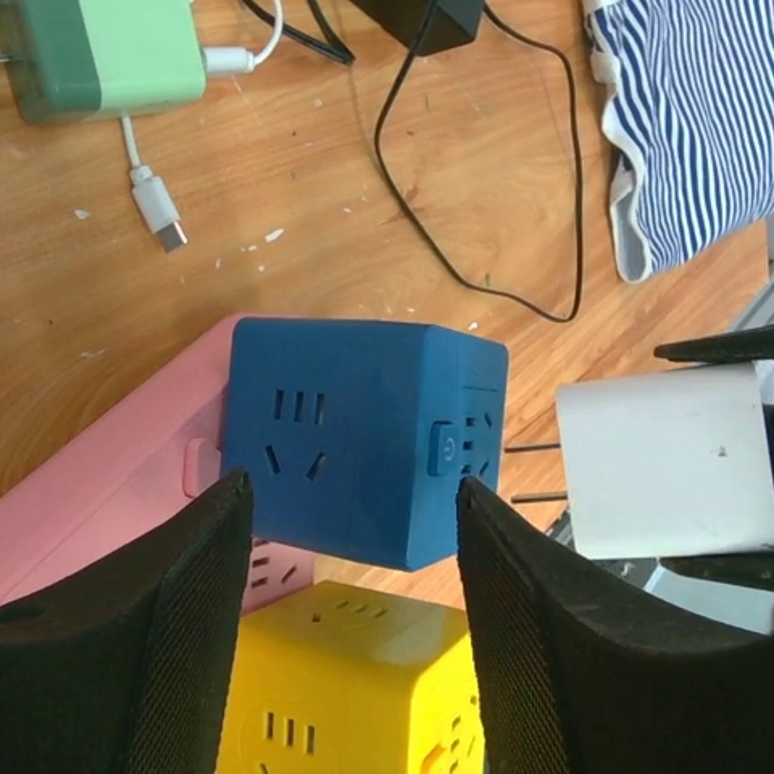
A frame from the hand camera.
Q: For the pink adapter @ (128,474) to have a smaller x coordinate than the yellow socket cube @ (355,673), which way must the x-axis increase across the image: right or left?
A: Right
Q: If the pink adapter @ (128,474) and the yellow socket cube @ (355,673) traded places, would the pink adapter @ (128,474) then be on the left or right of the yellow socket cube @ (355,673) in the photo?
A: Right
